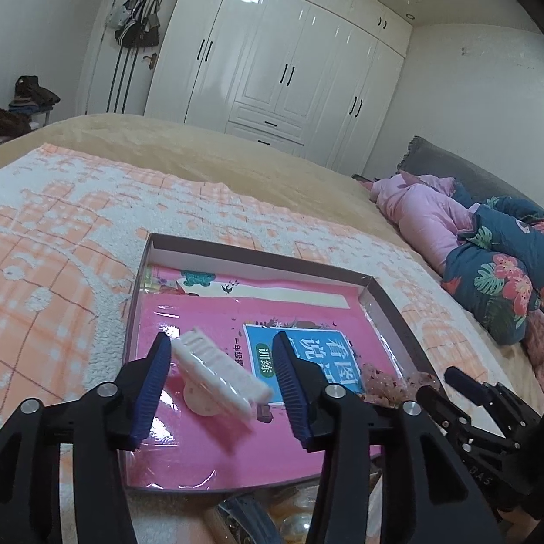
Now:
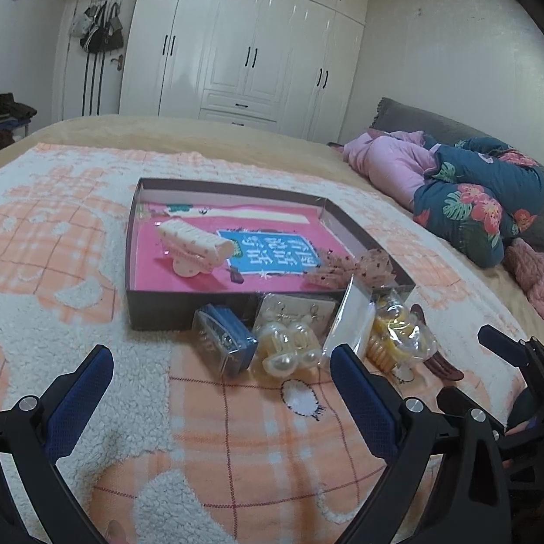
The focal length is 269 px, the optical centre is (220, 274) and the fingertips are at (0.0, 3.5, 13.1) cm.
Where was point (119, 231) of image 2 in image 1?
[115, 315]
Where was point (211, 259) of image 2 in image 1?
[241, 416]
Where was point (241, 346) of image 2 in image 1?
out of view
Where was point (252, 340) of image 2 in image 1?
[279, 542]
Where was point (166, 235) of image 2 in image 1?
[180, 360]
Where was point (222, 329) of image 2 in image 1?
[245, 531]
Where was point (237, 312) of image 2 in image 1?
[266, 502]
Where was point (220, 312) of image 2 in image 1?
[245, 508]
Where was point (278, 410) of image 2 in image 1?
out of view
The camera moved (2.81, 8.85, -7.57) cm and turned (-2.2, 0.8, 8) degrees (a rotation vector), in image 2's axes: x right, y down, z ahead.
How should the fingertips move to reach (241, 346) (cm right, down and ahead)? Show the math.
In image 1: out of view, so can't triangulate
Depth ≈ 15.7 cm
Right of the camera = (x - centre x) · depth / focal length = (241 - 220) · 15.7 / 269 = 1.2 cm
Down from the camera = (y - centre y) · depth / focal length = (346 - 274) · 15.7 / 269 = 4.2 cm
From the fingertips = (right, down, depth) - fingertips = (1.2, 4.2, 15.7) - (0.0, 3.5, 13.1) = (1.2, 0.7, 2.6) cm
Is that point where the fingertips would close? no
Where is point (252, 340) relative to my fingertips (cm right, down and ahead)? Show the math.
In image 1: (279, 542)
Lens distortion: too large to triangulate
Depth ≈ 16.3 cm
Right of the camera = (x - centre x) · depth / focal length = (252 - 220) · 16.3 / 269 = 1.9 cm
Down from the camera = (y - centre y) · depth / focal length = (340 - 274) · 16.3 / 269 = 4.0 cm
From the fingertips = (right, down, depth) - fingertips = (1.9, 4.0, 16.3) - (0.0, 3.5, 13.1) = (1.9, 0.5, 3.2) cm
Is that point where the fingertips would close? no
